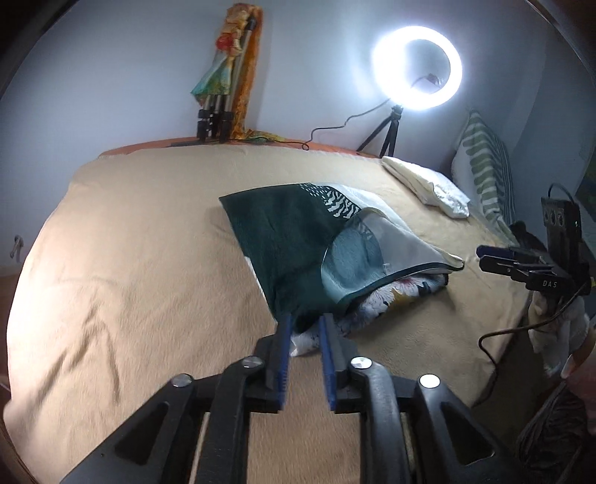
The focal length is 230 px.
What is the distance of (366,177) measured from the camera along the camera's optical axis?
17.75 inches

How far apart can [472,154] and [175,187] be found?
1.064 m

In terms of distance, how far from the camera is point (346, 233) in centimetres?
24.3

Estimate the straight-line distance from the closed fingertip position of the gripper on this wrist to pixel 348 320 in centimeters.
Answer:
7.1

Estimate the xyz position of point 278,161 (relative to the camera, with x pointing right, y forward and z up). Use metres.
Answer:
(-0.040, 0.398, 0.179)

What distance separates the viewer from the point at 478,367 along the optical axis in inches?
7.54

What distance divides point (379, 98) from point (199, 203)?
0.580m

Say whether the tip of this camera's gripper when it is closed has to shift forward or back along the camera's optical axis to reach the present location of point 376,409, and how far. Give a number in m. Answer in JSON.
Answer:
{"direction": "back", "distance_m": 0.080}

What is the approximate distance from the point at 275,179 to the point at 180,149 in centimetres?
20.2

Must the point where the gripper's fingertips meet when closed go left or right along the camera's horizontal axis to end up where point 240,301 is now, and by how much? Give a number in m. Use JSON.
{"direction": "left", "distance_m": 0.051}

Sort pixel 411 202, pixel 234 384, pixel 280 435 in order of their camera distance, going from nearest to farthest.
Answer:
pixel 234 384 → pixel 280 435 → pixel 411 202

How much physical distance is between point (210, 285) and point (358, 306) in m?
0.132

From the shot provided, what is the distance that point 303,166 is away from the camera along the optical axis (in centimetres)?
40.9

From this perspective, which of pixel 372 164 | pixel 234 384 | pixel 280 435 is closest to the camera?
pixel 234 384

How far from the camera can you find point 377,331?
0.199 meters

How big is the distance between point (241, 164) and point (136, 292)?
0.898ft

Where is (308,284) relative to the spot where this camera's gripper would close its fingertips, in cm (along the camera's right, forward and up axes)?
(0.7, 6.1, 1.1)

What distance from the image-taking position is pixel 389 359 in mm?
182

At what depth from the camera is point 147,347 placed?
132 mm

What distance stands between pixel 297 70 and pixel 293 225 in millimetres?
437

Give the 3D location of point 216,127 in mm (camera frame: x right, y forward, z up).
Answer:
(-182, 409, 279)

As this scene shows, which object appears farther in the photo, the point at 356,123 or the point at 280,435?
the point at 356,123

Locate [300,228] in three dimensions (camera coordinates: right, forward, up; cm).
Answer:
(0.0, 23.6, 2.9)

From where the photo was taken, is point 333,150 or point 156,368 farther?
point 333,150

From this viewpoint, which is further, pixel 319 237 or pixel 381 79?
pixel 381 79

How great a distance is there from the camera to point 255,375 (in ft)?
0.229

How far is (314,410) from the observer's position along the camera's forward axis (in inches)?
5.49
